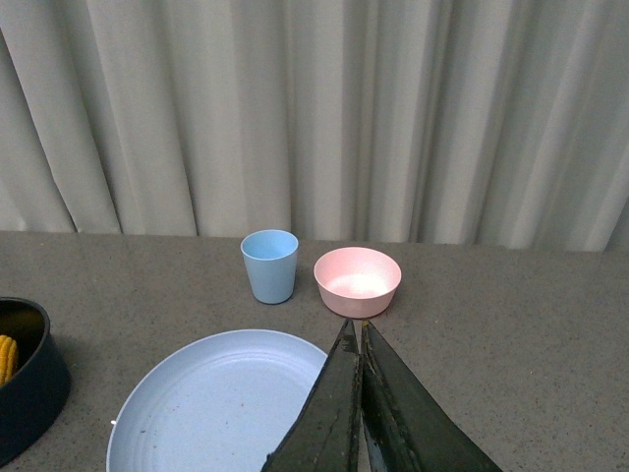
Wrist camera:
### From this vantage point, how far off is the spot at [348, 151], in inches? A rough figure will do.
25 inches or so.

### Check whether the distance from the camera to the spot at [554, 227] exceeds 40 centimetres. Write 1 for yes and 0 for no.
1

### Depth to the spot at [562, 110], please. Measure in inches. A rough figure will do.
Looks like 22 inches.

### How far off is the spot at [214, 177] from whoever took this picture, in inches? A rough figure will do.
26 inches, roughly.

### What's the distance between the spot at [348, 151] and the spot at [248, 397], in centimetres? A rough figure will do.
Just about 40 centimetres.

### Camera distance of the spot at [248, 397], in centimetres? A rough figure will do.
It's 40 centimetres away.

